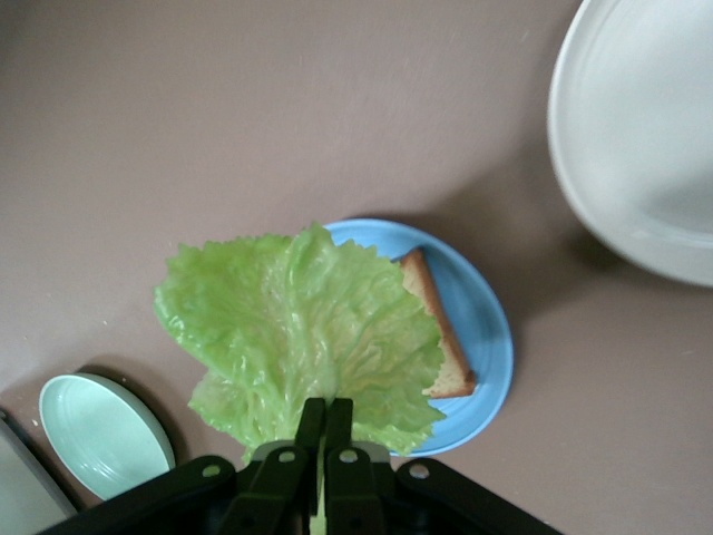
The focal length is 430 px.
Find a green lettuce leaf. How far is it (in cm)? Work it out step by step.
Location: (291, 320)
Endpoints: (177, 341), (439, 338)
Size in the image = sqrt((439 - 177)^2 + (341 - 338)^2) = 262 px
Actual size: about 10.0 cm
Depth = focal length * actual size / size in the image = 430 * 10.0 / 262 = 16.4 cm
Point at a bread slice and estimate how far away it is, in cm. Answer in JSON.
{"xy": [457, 378], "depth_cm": 31.6}
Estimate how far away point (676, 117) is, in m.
0.232
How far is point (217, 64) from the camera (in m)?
0.321
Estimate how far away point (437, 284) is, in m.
0.302
